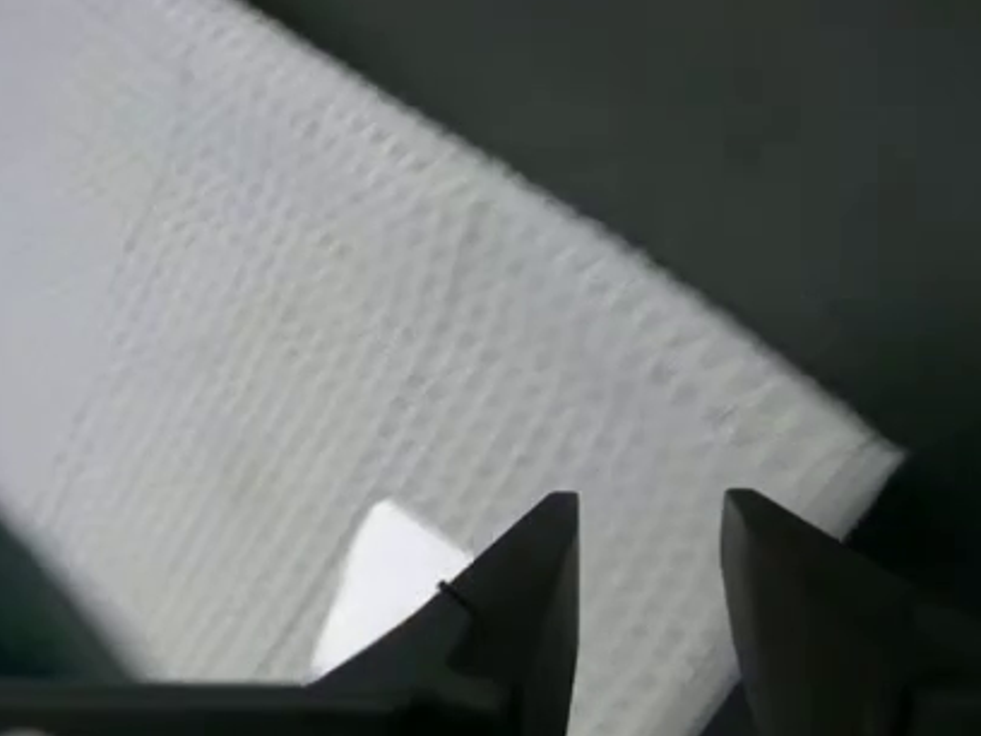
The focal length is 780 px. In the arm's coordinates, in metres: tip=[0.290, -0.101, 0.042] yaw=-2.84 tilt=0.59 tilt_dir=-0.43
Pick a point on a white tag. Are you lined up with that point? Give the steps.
White tag: pixel (378, 583)
Spot straight below the gripper: (738, 486)
Gap right in the picture ≈ -0.088 m
Gap up in the picture ≈ -0.028 m
Picture right, in the arm's axes = (cos(yaw), sin(yaw)) = (cos(-2.84), sin(-2.84)) = (-0.955, -0.297)
Picture up, in the arm's axes = (-sin(yaw), cos(yaw)) = (0.297, -0.955)
Move = gap right · picture right + gap up · picture up = -0.088 · (-0.955, -0.297) + (-0.028) · (0.297, -0.955) = (0.076, 0.053) m
Goal = tip + move = (0.290, -0.101) + (0.076, 0.053) = (0.366, -0.048) m
Length of the move = √(0.076² + 0.053²) = 0.093 m
Lined up (within 0.02 m)? 0.093 ≥ 0.02, so no
